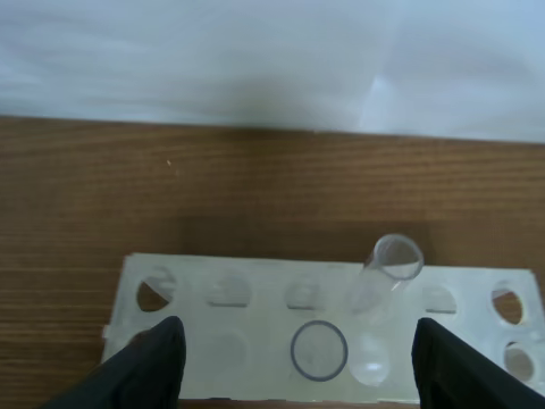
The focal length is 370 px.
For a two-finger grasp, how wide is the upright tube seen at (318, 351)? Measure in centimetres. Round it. Approximately 2 centimetres.
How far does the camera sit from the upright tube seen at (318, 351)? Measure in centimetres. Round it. Approximately 15 centimetres.
